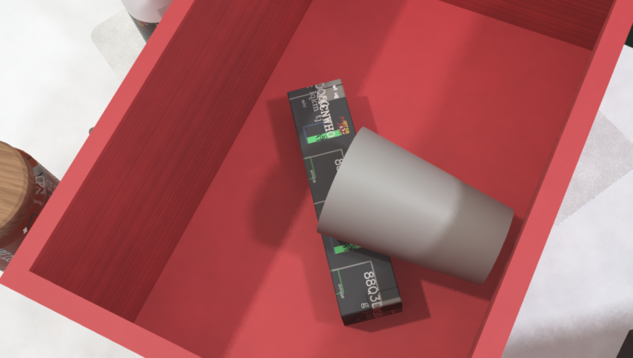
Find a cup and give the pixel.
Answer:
(413, 211)

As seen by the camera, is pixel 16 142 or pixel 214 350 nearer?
pixel 214 350

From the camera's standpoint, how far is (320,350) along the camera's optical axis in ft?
1.79

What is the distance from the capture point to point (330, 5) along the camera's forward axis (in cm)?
65.3

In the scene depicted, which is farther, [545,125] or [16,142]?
[16,142]

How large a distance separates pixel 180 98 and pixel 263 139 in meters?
0.12

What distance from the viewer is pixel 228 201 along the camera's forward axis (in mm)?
596

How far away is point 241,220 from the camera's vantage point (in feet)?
1.93

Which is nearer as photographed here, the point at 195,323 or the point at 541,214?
the point at 541,214

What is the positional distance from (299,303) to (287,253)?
0.04 meters

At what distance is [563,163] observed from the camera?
40.1 cm

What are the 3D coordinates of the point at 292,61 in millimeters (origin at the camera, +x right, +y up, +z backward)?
(-20, 100, -636)

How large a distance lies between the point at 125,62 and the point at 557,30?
36.7 centimetres

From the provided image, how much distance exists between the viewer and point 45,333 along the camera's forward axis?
576mm

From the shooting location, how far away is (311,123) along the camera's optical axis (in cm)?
57.3

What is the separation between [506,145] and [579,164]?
0.186ft

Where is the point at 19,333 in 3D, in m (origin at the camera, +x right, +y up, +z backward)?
(-0.229, -0.119, -0.578)

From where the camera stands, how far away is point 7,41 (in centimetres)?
68.2
